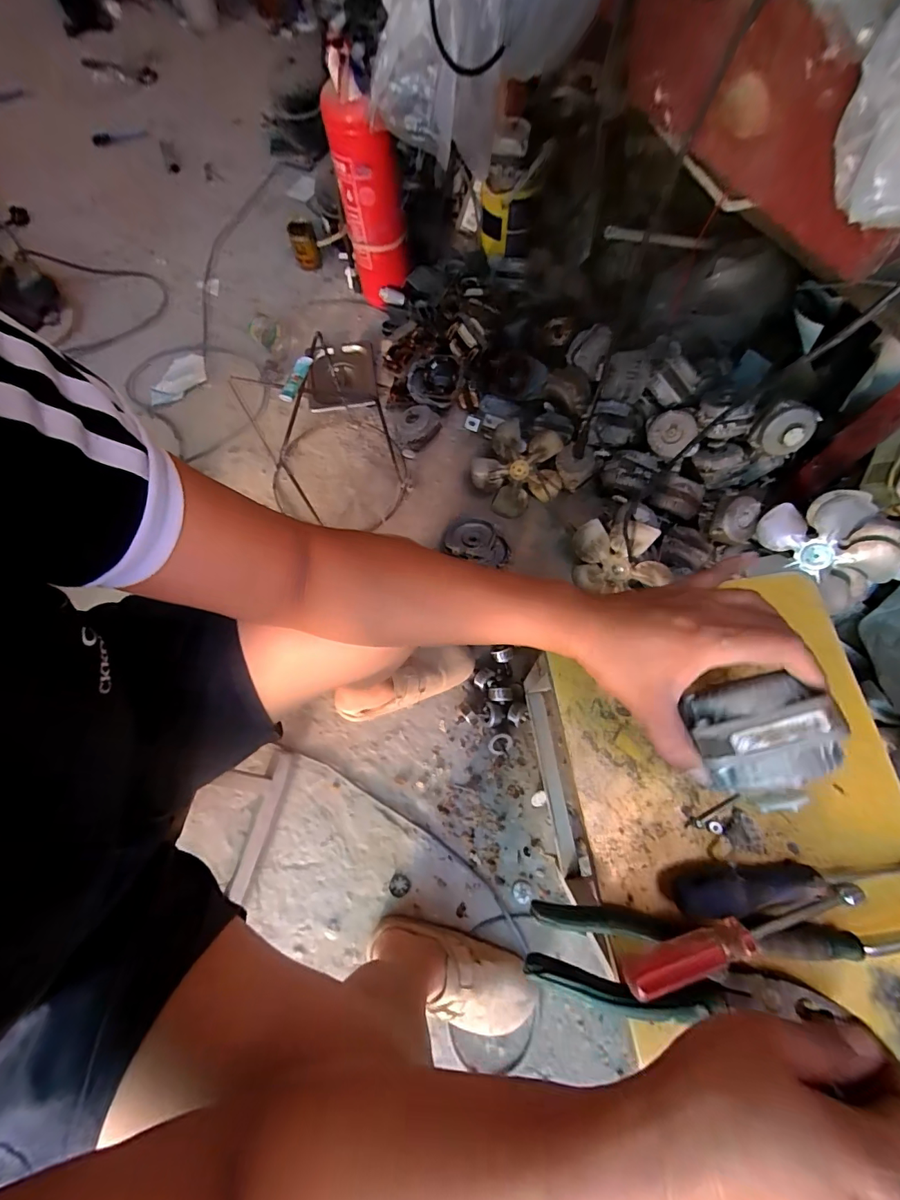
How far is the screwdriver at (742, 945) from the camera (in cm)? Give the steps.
Edges: (626, 985), (857, 889)
Actual span across the view ≈ 16.5 cm
Span in the image = √((857 − 626)² + (985 − 889)²) = 250 px
Focal length ≈ 450 px
Depth = focal length × actual span / span in the image = 450 × 16.5 / 250 = 29.7 cm
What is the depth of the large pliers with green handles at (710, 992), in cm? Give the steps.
Edges: (539, 921), (866, 953)
Actual span across the view ≈ 22.2 cm
Span in the image = √((866 − 539)² + (953 − 921)²) = 329 px
Depth = focal length × actual span / span in the image = 450 × 22.2 / 329 = 30.4 cm
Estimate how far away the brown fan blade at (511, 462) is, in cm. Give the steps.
Edges: (515, 419), (515, 518)
Actual span across the view ≈ 19.8 cm
Span in the image = 518 − 419 = 99 px
Depth = focal length × actual span / span in the image = 450 × 19.8 / 99 = 90.0 cm
